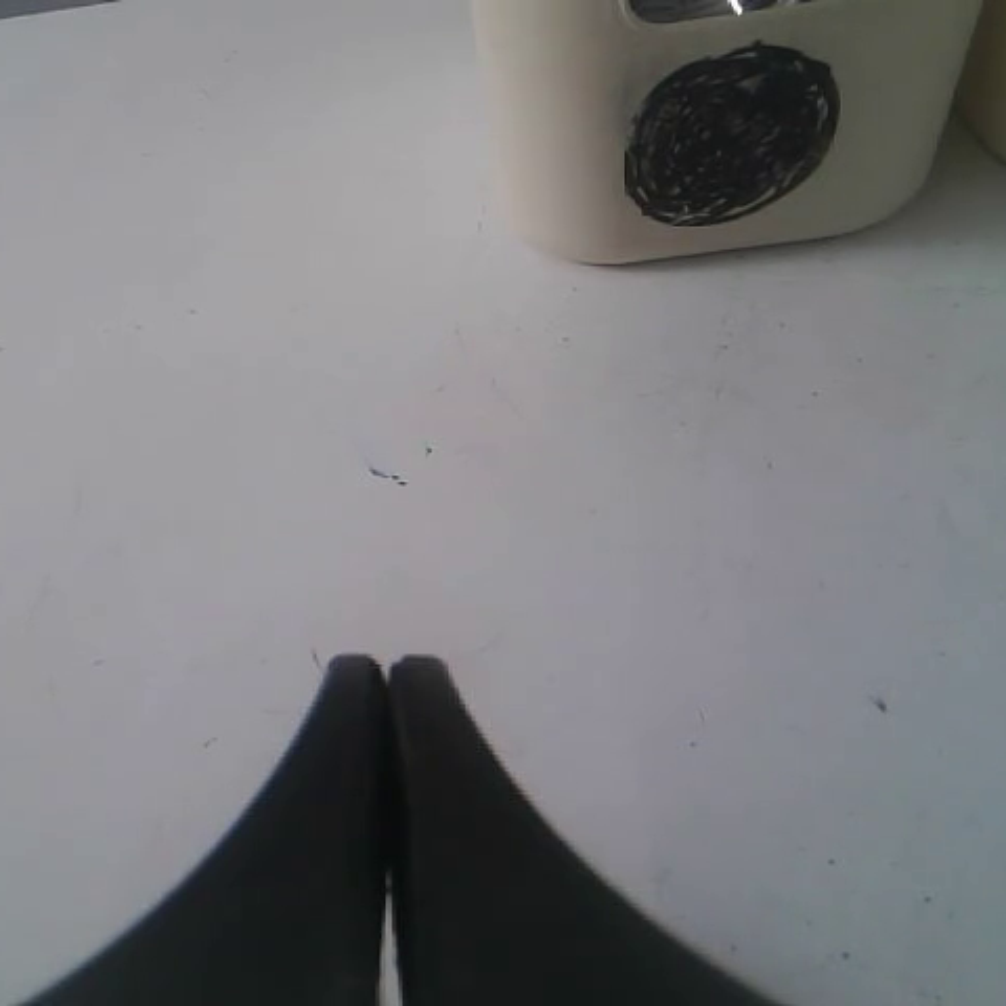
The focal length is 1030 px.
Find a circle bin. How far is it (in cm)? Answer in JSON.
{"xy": [548, 147], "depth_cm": 34.3}
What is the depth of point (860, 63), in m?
0.31
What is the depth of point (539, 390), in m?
0.34
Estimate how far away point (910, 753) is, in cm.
23.3
